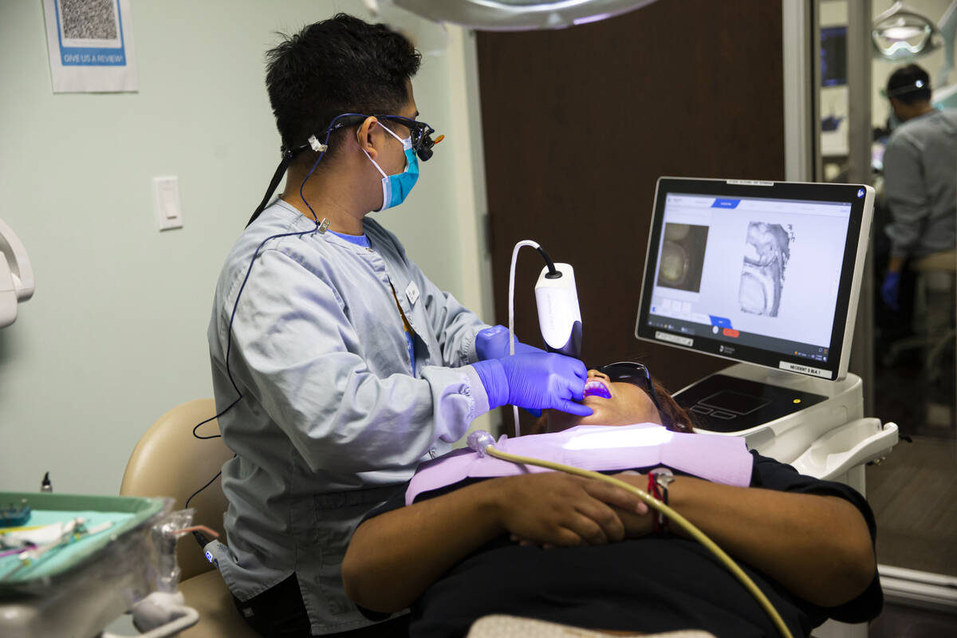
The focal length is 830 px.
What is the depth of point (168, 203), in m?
2.102
